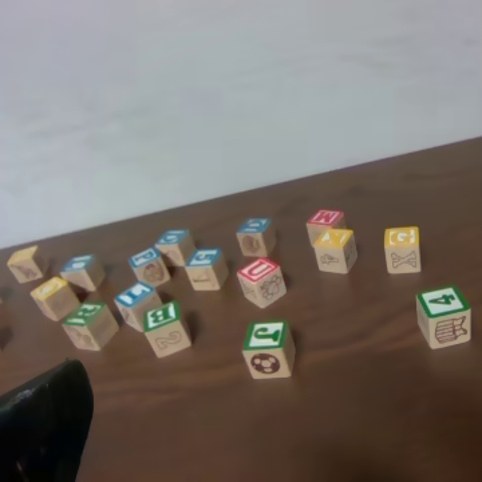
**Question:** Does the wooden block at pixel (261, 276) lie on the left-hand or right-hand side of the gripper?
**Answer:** left

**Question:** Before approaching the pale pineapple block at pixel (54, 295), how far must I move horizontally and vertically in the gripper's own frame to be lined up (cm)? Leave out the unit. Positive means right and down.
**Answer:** (-25.1, 16.0)

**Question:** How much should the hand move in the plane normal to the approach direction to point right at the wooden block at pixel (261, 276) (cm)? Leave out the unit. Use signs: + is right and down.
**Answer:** (-3.9, 11.8)

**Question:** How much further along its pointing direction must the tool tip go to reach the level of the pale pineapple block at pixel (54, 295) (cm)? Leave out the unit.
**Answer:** 29.6

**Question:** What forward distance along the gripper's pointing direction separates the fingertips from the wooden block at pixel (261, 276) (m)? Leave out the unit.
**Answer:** 0.262

